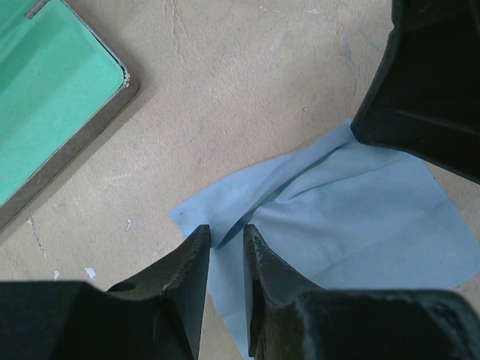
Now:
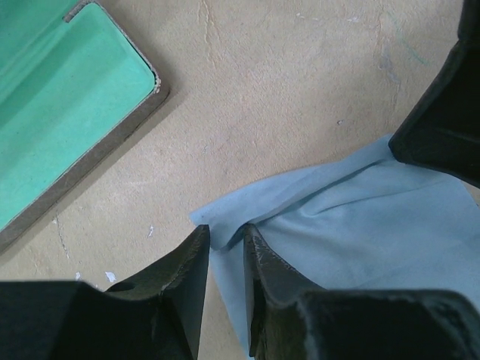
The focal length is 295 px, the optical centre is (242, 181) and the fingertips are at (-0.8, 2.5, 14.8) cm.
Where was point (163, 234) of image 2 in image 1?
[141, 226]
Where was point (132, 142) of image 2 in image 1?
[105, 137]
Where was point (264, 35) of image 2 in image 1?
[230, 28]
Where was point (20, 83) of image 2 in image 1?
out of view
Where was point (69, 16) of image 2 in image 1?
[31, 12]
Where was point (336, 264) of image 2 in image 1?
[312, 244]
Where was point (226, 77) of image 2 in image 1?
[194, 70]
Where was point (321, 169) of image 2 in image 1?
[292, 157]
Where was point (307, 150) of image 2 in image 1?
[276, 137]
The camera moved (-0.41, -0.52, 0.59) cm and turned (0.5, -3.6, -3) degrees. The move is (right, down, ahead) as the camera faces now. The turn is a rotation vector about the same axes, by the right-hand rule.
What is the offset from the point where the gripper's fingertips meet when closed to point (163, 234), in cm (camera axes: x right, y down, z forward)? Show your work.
In image 1: (141, 226)
Lens distortion: small
Without the rotation = (141, 226) rotated by (-0.5, 3.6, 3) degrees = (159, 223)
Parallax in y = 223 - 234 = -11 px
Pixels from centre = 223 - 181 = 42 px
Depth = (focal length * move down - pixels from centre * move ahead) / parallax = (295 * (-0.52) - 42 * 0.59) / (-11) = (-153.4 - 24.78) / (-11) = -178.18 / (-11) = 16.2 cm
Right of the camera = (x - centre x) * depth / focal length = (163 - 242) * 16.2 / 295 = -4.3 cm
Down from the camera = (y - centre y) * depth / focal length = (234 - 181) * 16.2 / 295 = 2.9 cm
From the fingertips = (right, down, depth) - fingertips = (-4.3, 2.9, 16.2) - (-0.8, 2.5, 14.8) = (-3.5, 0.4, 1.4) cm
Between the fingers? maybe
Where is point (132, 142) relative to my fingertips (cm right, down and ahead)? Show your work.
In image 1: (105, 137)
Lens distortion: small
Without the rotation = (105, 137) rotated by (-0.5, 3.6, 3) degrees = (129, 134)
Parallax in y = 134 - 142 = -8 px, too small to triangulate
Depth ≈ 16.7 cm
Right of the camera = (x - centre x) * depth / focal length = (132 - 242) * 16.7 / 295 = -6.2 cm
Down from the camera = (y - centre y) * depth / focal length = (142 - 181) * 16.7 / 295 = -2.2 cm
From the fingertips = (right, down, depth) - fingertips = (-6.2, -2.2, 16.7) - (-0.8, 2.5, 14.8) = (-5.4, -4.7, 1.9) cm
Between the fingers? no
